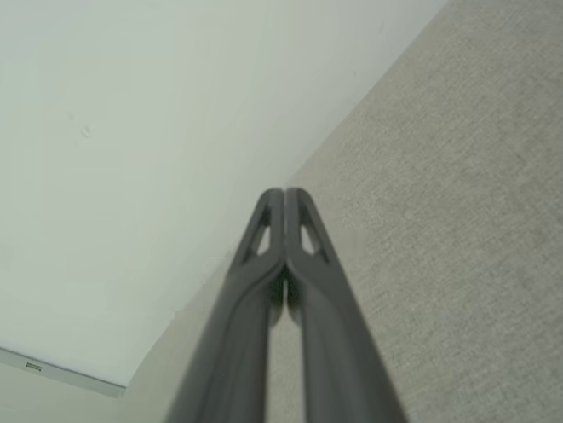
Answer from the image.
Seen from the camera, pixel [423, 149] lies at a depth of 0.28 metres.
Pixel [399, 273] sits 0.25 metres from the camera.
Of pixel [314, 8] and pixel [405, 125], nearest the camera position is pixel [405, 125].
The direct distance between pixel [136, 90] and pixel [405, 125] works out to 0.43 metres.
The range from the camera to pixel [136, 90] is 0.59 metres.
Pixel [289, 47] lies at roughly 0.55 metres from the camera.
